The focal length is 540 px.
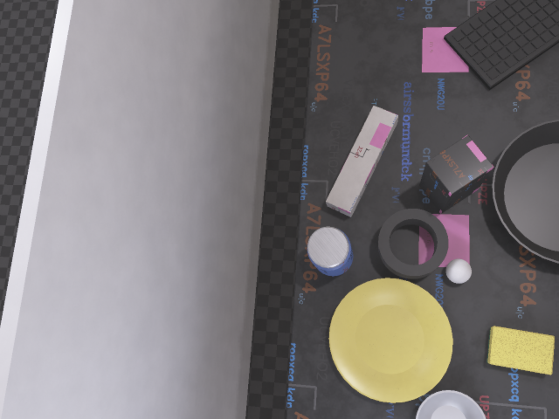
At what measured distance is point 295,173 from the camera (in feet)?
5.934

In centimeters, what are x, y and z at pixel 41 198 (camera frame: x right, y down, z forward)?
(-27.4, -1.3, 62.3)

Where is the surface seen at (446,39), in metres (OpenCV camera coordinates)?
(0.304, -0.309, 0.984)

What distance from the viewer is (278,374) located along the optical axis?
5.483 feet

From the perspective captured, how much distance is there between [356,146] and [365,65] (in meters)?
0.177

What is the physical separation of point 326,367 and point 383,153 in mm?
386

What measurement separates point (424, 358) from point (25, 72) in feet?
6.168

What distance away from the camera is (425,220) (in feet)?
2.884

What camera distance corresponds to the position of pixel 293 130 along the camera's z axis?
1844 mm

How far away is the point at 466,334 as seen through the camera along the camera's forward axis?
2.869ft

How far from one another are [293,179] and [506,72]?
0.938 m

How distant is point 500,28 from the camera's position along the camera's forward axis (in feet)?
3.160

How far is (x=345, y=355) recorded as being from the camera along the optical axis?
88.6 cm

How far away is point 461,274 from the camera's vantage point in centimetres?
86.0

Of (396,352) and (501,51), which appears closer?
(396,352)

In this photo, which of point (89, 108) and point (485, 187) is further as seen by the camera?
point (485, 187)

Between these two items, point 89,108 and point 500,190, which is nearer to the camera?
point 89,108
